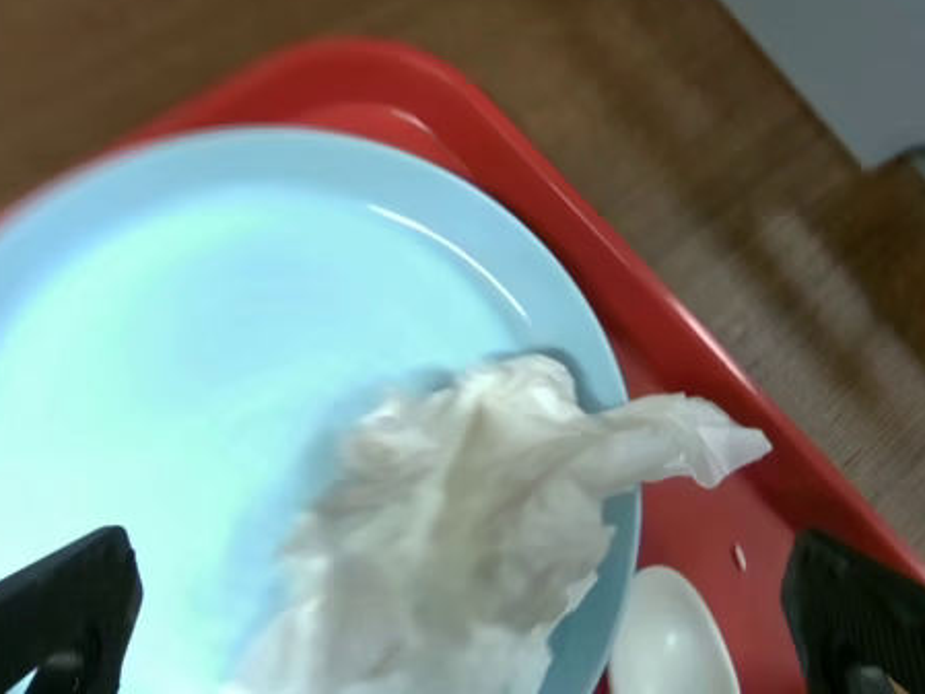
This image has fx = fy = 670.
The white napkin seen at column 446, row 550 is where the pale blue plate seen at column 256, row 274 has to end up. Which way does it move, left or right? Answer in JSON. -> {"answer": "right"}
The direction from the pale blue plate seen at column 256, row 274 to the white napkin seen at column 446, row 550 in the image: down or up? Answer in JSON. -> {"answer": "down"}
